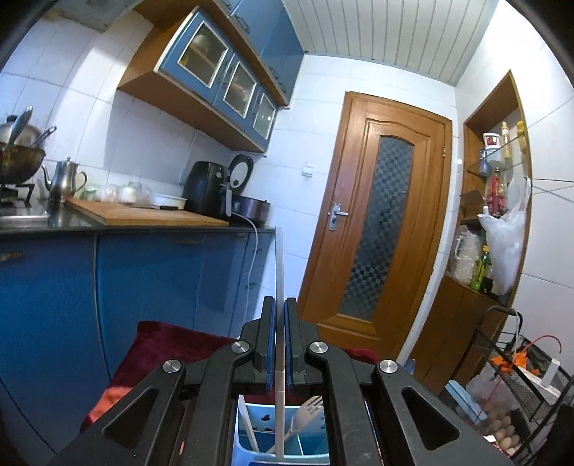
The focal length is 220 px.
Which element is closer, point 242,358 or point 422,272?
point 242,358

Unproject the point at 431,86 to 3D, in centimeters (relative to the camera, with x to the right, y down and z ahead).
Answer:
(119.4, -123.5, 123.9)

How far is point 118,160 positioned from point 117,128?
15.9cm

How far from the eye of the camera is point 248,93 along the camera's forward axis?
3.764 feet

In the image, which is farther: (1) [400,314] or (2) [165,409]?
(1) [400,314]

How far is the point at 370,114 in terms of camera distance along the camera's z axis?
1.380m

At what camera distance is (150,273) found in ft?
1.908

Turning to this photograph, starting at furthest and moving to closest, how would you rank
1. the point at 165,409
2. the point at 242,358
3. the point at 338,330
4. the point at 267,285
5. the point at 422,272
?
the point at 267,285 > the point at 338,330 > the point at 422,272 > the point at 242,358 > the point at 165,409

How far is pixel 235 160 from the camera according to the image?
1.395m

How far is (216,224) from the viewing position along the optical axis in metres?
0.864

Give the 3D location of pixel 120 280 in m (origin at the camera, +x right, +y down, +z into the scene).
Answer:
(-0.453, 0.123, 0.469)

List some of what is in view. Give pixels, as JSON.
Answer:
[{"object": "single white chopstick", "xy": [279, 272]}]

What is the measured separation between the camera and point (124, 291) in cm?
48.4

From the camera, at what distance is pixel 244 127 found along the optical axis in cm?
121.8

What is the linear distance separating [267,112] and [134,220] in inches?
51.03

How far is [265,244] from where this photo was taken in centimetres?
151.1

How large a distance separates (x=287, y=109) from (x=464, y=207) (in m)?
1.472

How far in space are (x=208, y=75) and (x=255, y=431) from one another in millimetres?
1183
